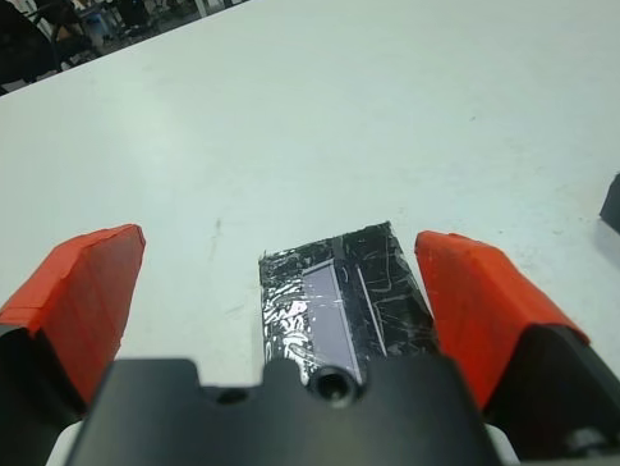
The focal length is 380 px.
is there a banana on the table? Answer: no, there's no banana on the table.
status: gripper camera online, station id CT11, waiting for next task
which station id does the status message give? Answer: station id CT11
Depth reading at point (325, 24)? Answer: 0.424 metres.
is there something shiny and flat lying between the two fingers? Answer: yes, there is
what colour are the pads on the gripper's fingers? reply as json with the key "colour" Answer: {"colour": "orange-red"}
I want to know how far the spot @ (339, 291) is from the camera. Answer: 0.133 metres.
